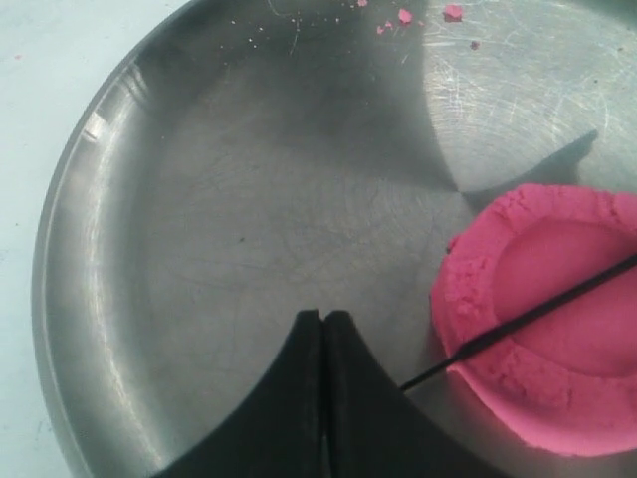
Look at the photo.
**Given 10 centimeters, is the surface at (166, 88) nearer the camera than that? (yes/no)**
no

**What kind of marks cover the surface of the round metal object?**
Scratches

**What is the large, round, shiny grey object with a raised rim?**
Plate

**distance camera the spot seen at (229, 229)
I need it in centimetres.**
16.3 centimeters

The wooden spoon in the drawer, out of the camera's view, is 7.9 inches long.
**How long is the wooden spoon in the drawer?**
The wooden spoon in the drawer is 7.9 inches long.

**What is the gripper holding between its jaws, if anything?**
Stick

